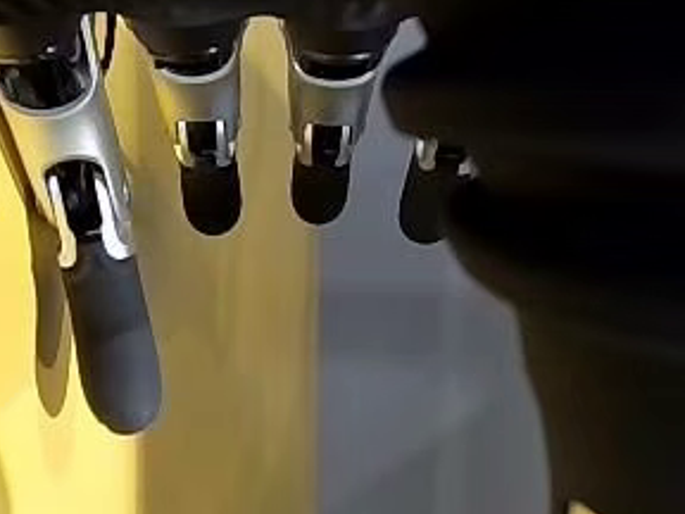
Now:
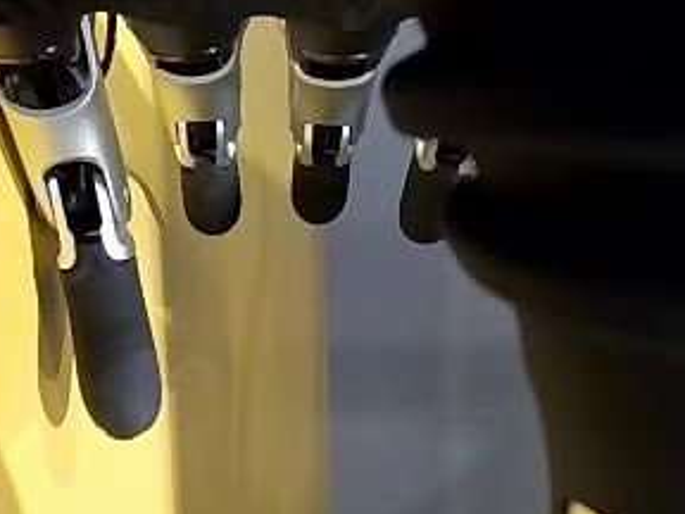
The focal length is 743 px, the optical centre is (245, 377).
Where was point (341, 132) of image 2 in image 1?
on the gripper
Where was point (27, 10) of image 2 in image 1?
on the gripper
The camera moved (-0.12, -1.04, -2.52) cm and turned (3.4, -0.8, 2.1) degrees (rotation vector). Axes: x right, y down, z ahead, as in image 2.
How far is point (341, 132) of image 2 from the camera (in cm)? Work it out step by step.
Same point in image 1: it moves with the camera, so can't triangulate
Estimated depth: about 17.7 cm
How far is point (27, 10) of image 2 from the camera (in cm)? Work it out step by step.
Same point in image 1: it moves with the camera, so can't triangulate
Estimated depth: about 10.1 cm
